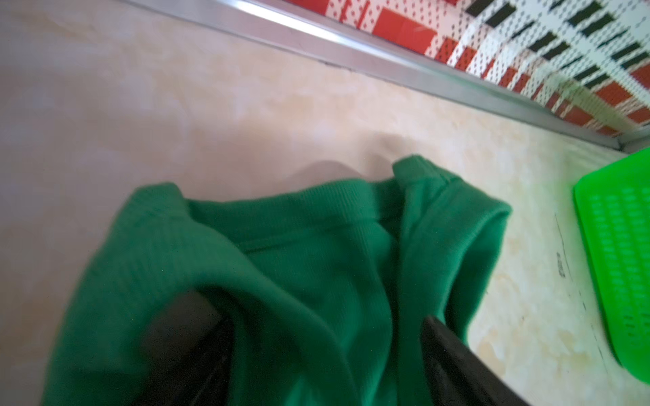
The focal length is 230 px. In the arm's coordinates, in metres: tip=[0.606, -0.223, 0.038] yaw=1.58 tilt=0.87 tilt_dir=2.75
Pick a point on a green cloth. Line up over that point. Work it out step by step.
Green cloth: pixel (328, 265)
Going straight down, the gripper lands at: (308, 325)
Error right in the picture ~ 0.005 m
Error up in the picture ~ 0.026 m
Picture right, in the arm's axes = (cos(yaw), sin(yaw)) = (cos(1.58), sin(1.58)) = (-0.009, 1.000)
Picture up, in the arm's axes = (-sin(yaw), cos(yaw)) = (-1.000, -0.009)
Move = error right * picture right + error up * picture up = 0.005 * (-0.009, 1.000) + 0.026 * (-1.000, -0.009) = (-0.026, 0.005) m
New position = tip + move = (0.606, -0.223) + (-0.026, 0.005) = (0.580, -0.218) m
Distance to move = sqrt((-0.026)**2 + 0.005**2) = 0.026 m
Lined up already (within 0.02 m)? 0.026 >= 0.02, so no
